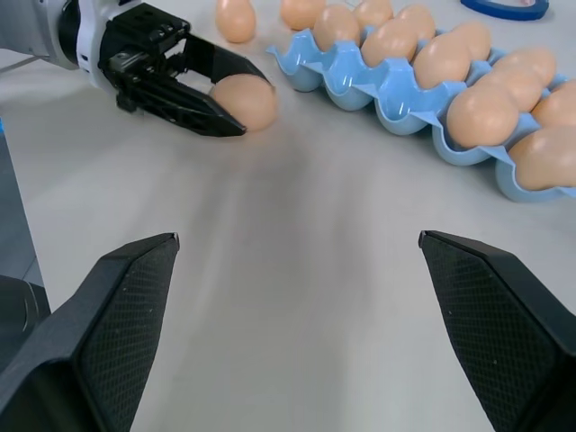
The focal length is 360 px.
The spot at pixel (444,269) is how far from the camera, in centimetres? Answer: Around 9.0 centimetres.
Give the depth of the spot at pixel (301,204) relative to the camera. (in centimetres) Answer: I'd say 21.8 centimetres.
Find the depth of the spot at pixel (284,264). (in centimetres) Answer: 19.0 centimetres or so.
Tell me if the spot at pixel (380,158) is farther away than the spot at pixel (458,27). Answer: no
